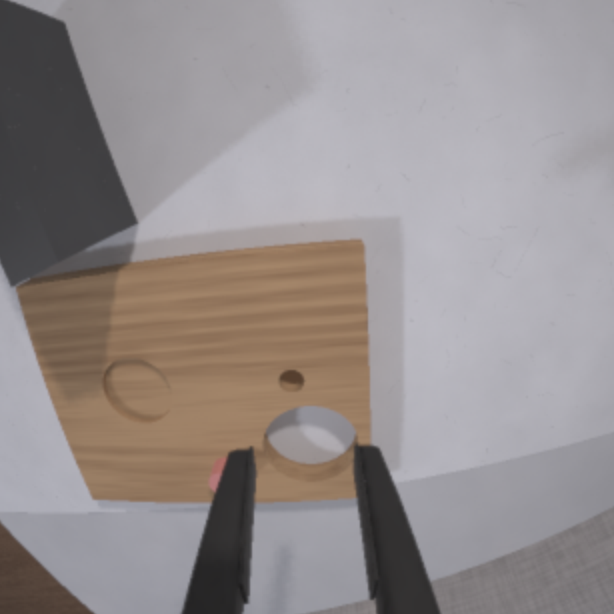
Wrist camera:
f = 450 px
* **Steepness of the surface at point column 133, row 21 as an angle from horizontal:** 0°
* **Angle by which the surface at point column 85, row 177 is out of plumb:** 0°
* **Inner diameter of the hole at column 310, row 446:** 5 cm
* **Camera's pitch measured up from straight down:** 20°
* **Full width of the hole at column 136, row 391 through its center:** 4 cm
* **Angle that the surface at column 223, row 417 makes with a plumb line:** 90°
